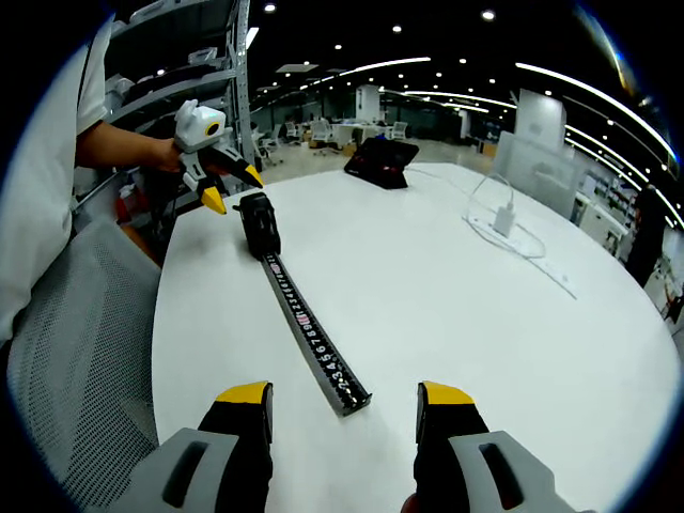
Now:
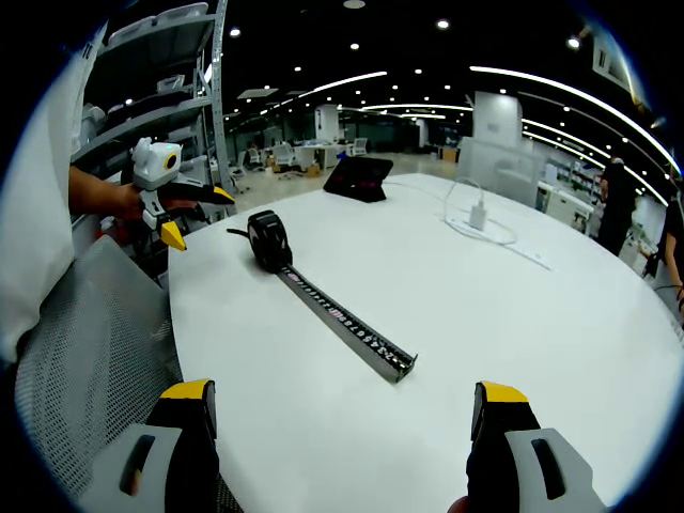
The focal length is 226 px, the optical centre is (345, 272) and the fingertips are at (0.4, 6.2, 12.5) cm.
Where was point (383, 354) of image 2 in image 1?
[336, 380]
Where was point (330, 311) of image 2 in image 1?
[298, 315]
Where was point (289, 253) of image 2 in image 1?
[277, 240]
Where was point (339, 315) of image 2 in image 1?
[305, 322]
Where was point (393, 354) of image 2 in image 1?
[348, 383]
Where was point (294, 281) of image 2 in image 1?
[274, 273]
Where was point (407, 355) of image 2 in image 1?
[362, 389]
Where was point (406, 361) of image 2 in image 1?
[359, 396]
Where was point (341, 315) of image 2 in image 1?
[307, 323]
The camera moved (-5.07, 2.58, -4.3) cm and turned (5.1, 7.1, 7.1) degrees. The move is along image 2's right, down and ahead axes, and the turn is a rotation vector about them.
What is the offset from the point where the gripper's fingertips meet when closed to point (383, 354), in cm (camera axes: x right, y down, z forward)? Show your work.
Same point in image 1: (336, 380)
Lens distortion: small
Without the rotation = (336, 380) rotated by (-5.1, -7.1, -7.1) degrees = (322, 409)
Parallax in x = 322 - 383 = -61 px
Pixels from centre = 322 - 345 = -23 px
Depth = (focal length * move right - pixels from centre * move ahead) / parallax = (226 * (-5.07) - (-23) * (-4.3)) / (-61) = (-1145.82 - 98.9) / (-61) = -1244.72 / (-61) = 20.4 cm
Right of the camera ~ 3.6 cm
Down from the camera ~ 7.9 cm
Offset = (right, down, depth) - fingertips = (3.6, 7.9, 20.4) - (0.4, 6.2, 12.5) = (3.2, 1.7, 7.9) cm
Is that point where the fingertips would close? no
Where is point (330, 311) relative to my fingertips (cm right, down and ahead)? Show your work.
Same point in image 1: (298, 315)
Lens distortion: small
Without the rotation = (298, 315) rotated by (-5.1, -7.1, -7.1) degrees = (274, 346)
Parallax in x = 274 - 330 = -56 px
Pixels from centre = 274 - 345 = -71 px
Depth = (focal length * move right - pixels from centre * move ahead) / parallax = (226 * (-5.07) - (-71) * (-4.3)) / (-56) = (-1145.82 - 305.3) / (-56) = -1451.12 / (-56) = 25.9 cm
Right of the camera = (x - centre x) * depth / focal length = (330 - 345) * 25.9 / 226 = -1.7 cm
Down from the camera = (y - centre y) * depth / focal length = (311 - 272) * 25.9 / 226 = 4.5 cm
Offset = (right, down, depth) - fingertips = (-1.7, 4.5, 25.9) - (0.4, 6.2, 12.5) = (-2.1, -1.7, 13.4) cm
Is that point where the fingertips would close? no
